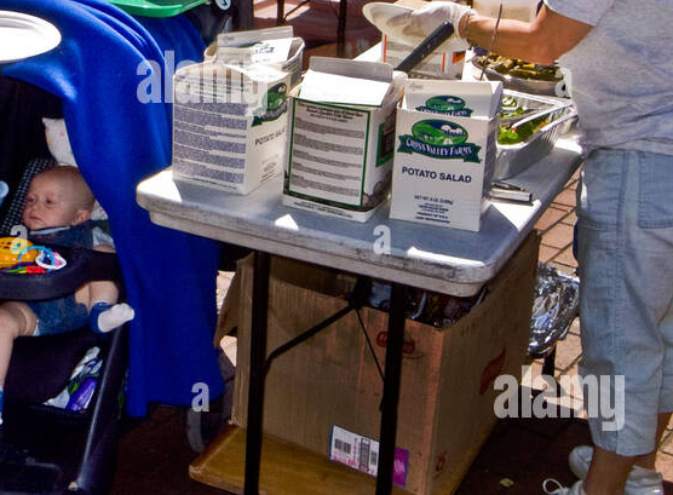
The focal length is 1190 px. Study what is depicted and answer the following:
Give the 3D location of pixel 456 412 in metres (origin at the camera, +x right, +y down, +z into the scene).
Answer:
(0.31, 0.43, 3.28)

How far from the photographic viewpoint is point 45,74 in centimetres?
274

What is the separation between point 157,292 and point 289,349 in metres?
0.38

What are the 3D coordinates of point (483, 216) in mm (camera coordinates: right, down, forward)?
(327, -73, 2736)

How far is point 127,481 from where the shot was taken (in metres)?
3.46

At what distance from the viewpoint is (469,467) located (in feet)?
11.4

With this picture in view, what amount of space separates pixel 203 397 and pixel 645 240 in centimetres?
117

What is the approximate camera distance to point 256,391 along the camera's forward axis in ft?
9.59

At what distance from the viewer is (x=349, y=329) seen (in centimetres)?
318

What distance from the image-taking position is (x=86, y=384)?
3044mm

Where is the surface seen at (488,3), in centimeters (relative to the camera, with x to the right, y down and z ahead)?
(36, -58, 283)

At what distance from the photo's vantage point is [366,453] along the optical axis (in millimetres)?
3210

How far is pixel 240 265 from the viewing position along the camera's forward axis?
136 inches

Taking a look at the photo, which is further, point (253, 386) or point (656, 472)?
point (656, 472)

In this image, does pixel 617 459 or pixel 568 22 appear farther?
pixel 617 459

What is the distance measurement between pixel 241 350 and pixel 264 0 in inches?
206

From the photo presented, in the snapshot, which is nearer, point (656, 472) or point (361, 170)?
point (361, 170)

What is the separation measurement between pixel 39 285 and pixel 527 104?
1346 mm

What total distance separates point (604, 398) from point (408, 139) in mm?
937

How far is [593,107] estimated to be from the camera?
9.59 ft

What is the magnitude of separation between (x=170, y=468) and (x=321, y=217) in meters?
1.23
